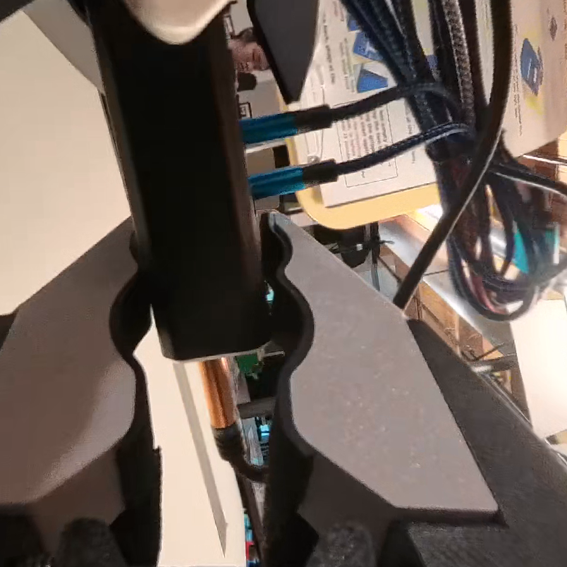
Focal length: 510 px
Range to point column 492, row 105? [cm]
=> about 13.5 cm
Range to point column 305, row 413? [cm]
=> about 7.9 cm
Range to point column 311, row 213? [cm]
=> about 52.8 cm
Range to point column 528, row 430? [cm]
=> about 8.2 cm
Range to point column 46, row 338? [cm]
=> about 8.5 cm
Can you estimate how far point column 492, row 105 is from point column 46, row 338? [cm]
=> about 11.9 cm
